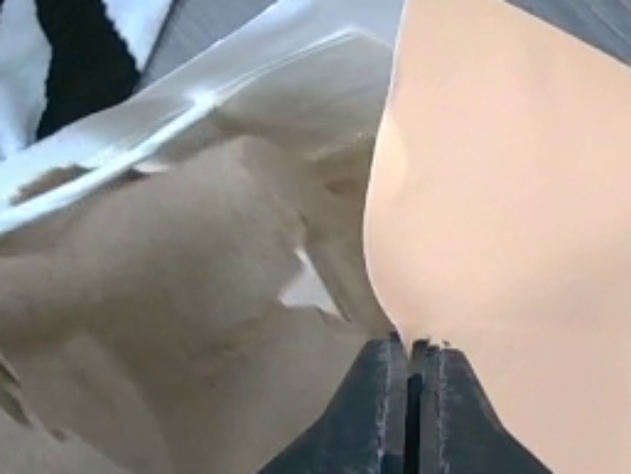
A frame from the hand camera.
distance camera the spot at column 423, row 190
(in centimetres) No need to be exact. I'd estimate 16 centimetres.
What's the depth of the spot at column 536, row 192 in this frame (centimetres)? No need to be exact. Around 18 centimetres.
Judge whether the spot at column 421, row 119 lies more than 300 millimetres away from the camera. Nope
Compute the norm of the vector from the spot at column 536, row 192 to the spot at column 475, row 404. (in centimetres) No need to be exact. I get 8 centimetres.
